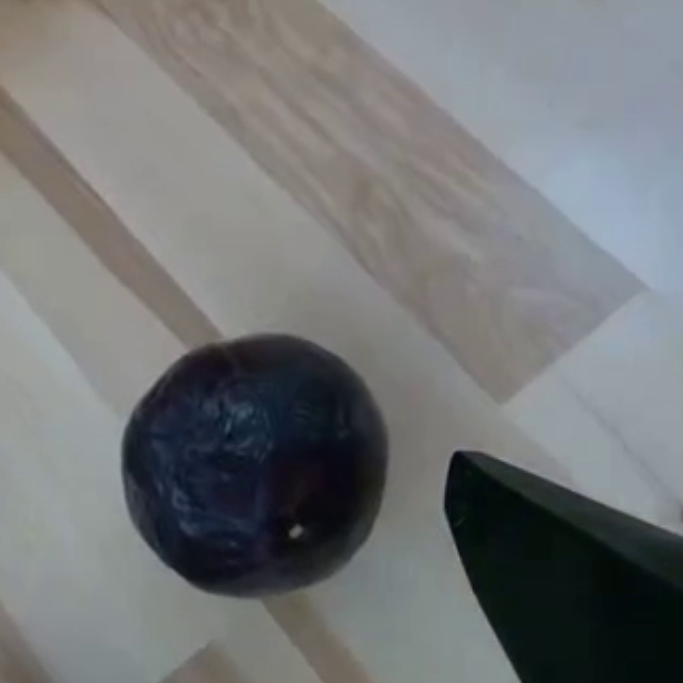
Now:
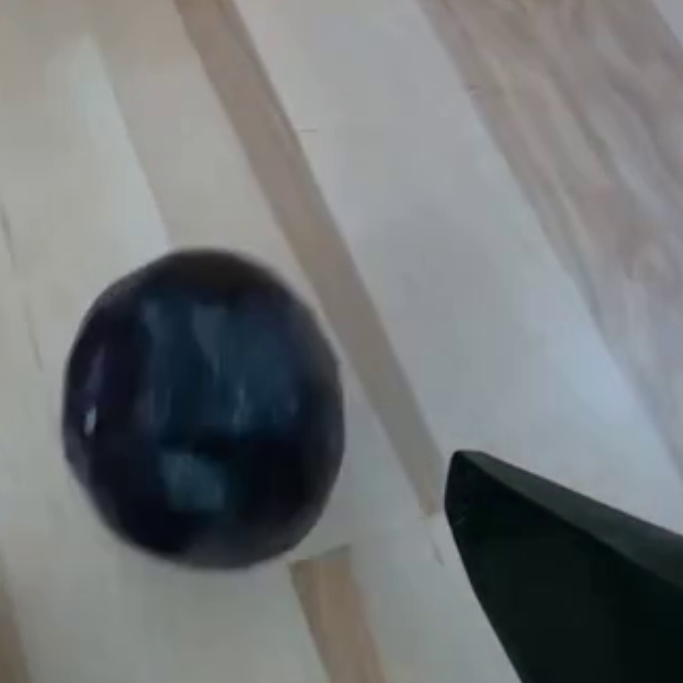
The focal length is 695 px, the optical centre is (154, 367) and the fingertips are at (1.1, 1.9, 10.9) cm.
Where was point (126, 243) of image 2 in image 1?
[20, 338]
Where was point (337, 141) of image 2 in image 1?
[140, 200]
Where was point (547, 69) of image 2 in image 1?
[262, 78]
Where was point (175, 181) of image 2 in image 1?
[35, 276]
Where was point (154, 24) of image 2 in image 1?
out of view
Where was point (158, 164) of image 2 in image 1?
[17, 266]
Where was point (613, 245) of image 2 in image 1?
[351, 198]
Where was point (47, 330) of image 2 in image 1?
out of view
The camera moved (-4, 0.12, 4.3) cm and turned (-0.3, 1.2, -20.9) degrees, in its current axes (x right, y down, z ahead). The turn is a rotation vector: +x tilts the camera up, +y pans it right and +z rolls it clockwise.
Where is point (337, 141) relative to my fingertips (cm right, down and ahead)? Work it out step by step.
In image 1: (140, 200)
Lens distortion: small
Corrected for the turn = (140, 200) rotated by (0.3, -1.2, 20.9) degrees = (187, 200)
Parallax in x = 187 − 337 = -150 px
Pixels from centre = 187 − 154 = 33 px
Depth = (focal length × move right − pixels from centre × move ahead) / parallax = (695 × (-4) − 33 × 4.3) / (-150) = (-2780 − 141.9) / (-150) = -2921.9 / (-150) = 19.5 cm
Right of the camera = (x − centre x) × depth / focal length = (337 − 154) × 19.5 / 695 = 5.1 cm
Down from the camera = (y − centre y) × depth / focal length = (141 − 367) × 19.5 / 695 = -6.3 cm
From the fingertips = (right, down, depth) − fingertips = (5.1, -6.3, 19.5) − (1.1, 1.9, 10.9) = (4.0, -8.2, 8.6) cm
Between the fingers? no
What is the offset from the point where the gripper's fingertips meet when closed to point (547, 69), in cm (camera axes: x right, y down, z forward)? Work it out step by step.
In image 1: (262, 78)
Lens distortion: small
Corrected for the turn = (262, 78) rotated by (0.3, -1.2, 20.9) degrees = (344, 130)
Parallax in x = 344 − 547 = -203 px
Pixels from centre = 344 − 154 = 190 px
Depth = (focal length × move right − pixels from centre × move ahead) / parallax = (695 × (-4) − 190 × 4.3) / (-203) = (-2780 − 817) / (-203) = -3597 / (-203) = 17.7 cm
Right of the camera = (x − centre x) × depth / focal length = (547 − 154) × 17.7 / 695 = 10.0 cm
Down from the camera = (y − centre y) × depth / focal length = (69 − 367) × 17.7 / 695 = -7.6 cm
From the fingertips = (right, down, depth) − fingertips = (10.0, -7.6, 17.7) − (1.1, 1.9, 10.9) = (8.9, -9.5, 6.8) cm
Between the fingers? no
